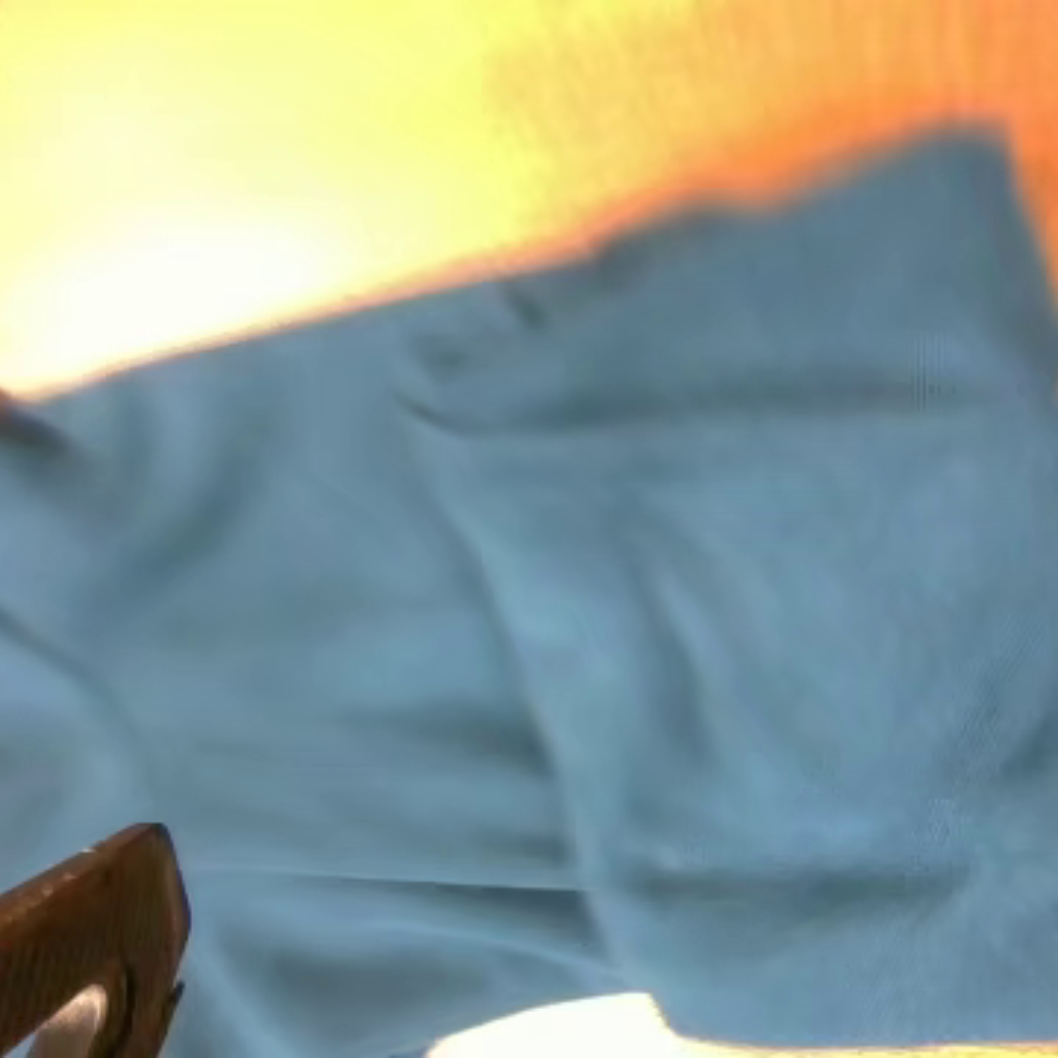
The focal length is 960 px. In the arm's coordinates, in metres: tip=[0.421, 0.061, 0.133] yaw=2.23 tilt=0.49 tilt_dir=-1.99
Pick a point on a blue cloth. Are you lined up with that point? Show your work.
Blue cloth: pixel (556, 592)
Going straight down, the gripper lands at: (794, 689)
Offset right in the picture ≈ -0.060 m
Offset up in the picture ≈ 0.019 m
Picture right, in the arm's axes = (cos(yaw), sin(yaw)) = (cos(2.23), sin(2.23)) = (-0.612, 0.790)
Picture up, in the arm's axes = (-sin(yaw), cos(yaw)) = (-0.790, -0.612)
Move = offset right * picture right + offset up * picture up = -0.060 * (-0.612, 0.790) + 0.019 * (-0.790, -0.612) = (0.022, -0.059) m
Target = tip + move = (0.421, 0.061) + (0.022, -0.059) = (0.443, 0.002) m
Distance to move = sqrt(0.022^2 + (-0.059)^2) = 0.063 m
Lined up (within 0.02 m)? 0.063 >= 0.02, so no
